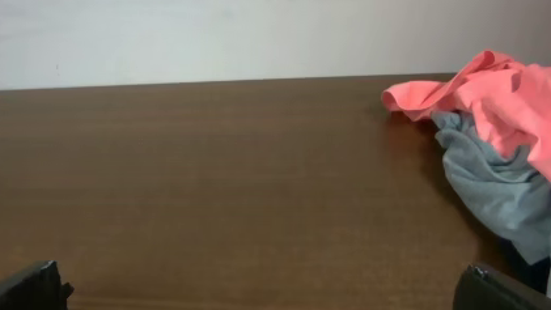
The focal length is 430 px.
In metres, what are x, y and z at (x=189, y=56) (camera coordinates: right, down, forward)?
(-0.126, -0.143, 0.605)

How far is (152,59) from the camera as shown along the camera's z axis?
1.989ft

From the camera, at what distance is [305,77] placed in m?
0.62

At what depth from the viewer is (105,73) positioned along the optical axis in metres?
0.62

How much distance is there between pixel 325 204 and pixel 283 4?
0.31 meters

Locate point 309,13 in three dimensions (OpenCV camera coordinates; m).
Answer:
(0.046, -0.193, 0.570)

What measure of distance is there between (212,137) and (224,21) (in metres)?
0.19

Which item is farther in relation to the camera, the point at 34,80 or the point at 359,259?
the point at 34,80

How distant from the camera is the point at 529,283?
11.93 inches

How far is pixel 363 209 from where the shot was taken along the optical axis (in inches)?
14.68

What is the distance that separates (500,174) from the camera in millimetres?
343

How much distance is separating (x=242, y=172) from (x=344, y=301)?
0.574 feet

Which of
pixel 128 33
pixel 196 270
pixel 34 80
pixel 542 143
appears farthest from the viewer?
pixel 34 80

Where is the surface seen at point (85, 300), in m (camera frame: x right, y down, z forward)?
(-0.136, 0.103, 0.303)

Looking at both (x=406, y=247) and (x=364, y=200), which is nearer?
(x=406, y=247)

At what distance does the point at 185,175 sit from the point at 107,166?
90mm

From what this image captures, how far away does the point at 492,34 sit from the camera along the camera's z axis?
0.58m

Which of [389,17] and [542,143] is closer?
[542,143]

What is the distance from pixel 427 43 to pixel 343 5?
0.433 ft

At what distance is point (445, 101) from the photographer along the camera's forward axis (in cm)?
46.1

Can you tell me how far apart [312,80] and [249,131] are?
16.3 centimetres

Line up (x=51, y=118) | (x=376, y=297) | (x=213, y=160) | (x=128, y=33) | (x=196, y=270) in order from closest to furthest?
(x=376, y=297), (x=196, y=270), (x=213, y=160), (x=51, y=118), (x=128, y=33)

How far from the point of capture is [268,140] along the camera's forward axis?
47.4cm
